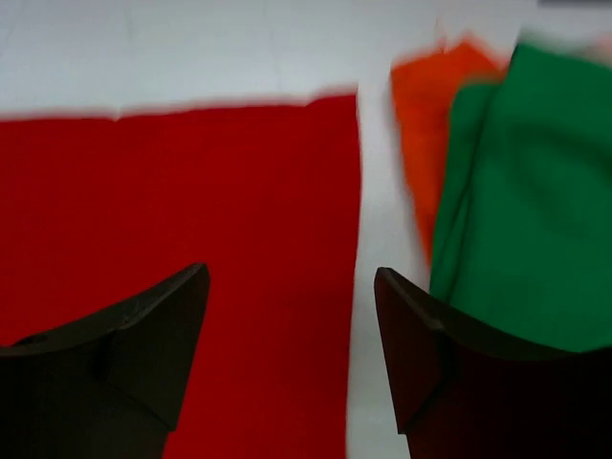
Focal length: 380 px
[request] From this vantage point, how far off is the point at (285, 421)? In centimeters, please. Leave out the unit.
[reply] 31.1
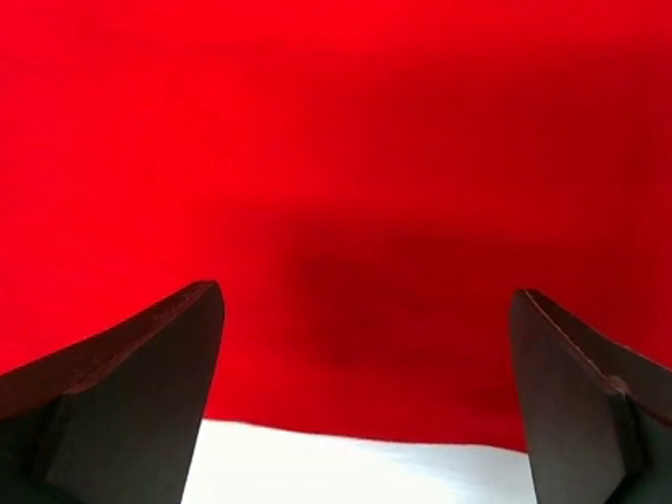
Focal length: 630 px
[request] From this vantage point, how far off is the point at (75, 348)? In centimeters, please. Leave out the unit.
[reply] 10.7
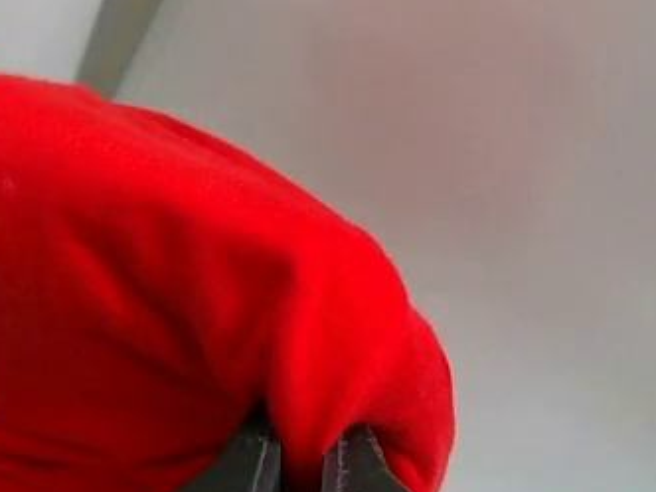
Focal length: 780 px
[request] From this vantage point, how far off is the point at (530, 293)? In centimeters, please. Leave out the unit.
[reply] 45.1
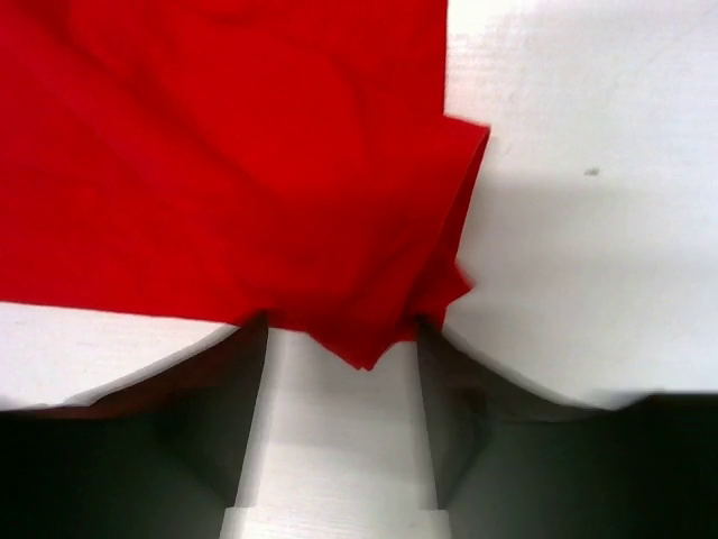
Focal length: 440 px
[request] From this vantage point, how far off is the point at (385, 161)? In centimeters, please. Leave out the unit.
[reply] 14.9
